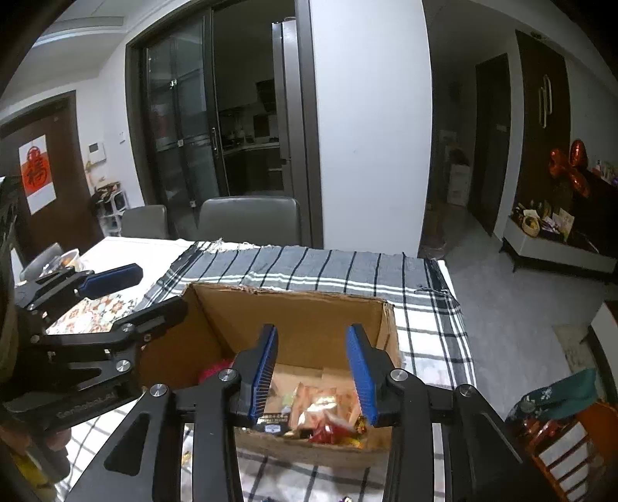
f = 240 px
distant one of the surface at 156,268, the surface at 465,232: the surface at 465,232
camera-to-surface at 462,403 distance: 0.06 metres
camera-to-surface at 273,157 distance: 3.14 metres
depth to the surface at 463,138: 2.47 metres
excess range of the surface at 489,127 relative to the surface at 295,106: 0.73 metres
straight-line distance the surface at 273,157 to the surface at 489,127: 2.95 metres
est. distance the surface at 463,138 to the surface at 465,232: 1.49 metres
